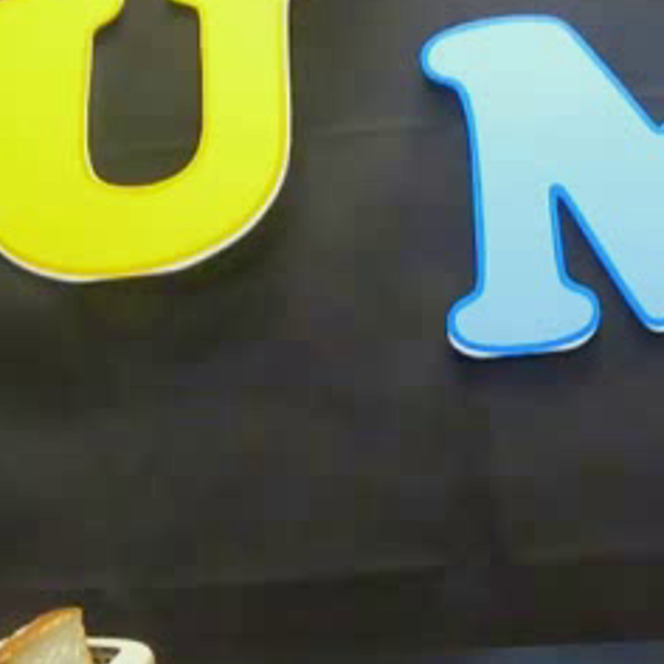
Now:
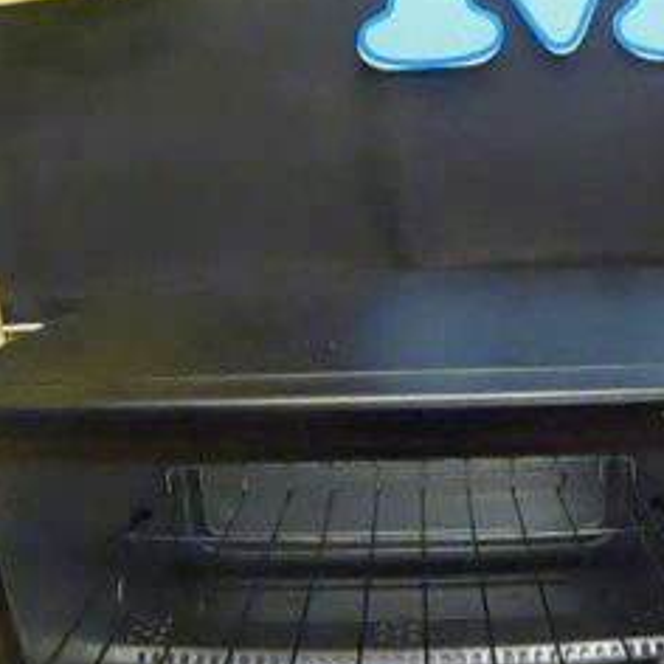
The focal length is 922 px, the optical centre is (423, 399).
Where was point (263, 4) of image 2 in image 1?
[348, 279]
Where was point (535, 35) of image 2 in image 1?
[634, 311]
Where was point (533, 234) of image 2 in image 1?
[639, 522]
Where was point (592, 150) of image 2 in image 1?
out of view
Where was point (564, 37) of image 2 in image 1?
out of view
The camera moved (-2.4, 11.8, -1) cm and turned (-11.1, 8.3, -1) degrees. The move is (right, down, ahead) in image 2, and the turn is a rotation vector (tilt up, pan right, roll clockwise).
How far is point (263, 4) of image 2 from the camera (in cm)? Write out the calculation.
Same point in image 1: (348, 279)
Lens distortion: too large to triangulate
Estimated depth ≈ 63.0 cm
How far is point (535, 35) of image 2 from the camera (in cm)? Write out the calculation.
Same point in image 1: (634, 311)
Lens distortion: too large to triangulate
Estimated depth ≈ 65.0 cm
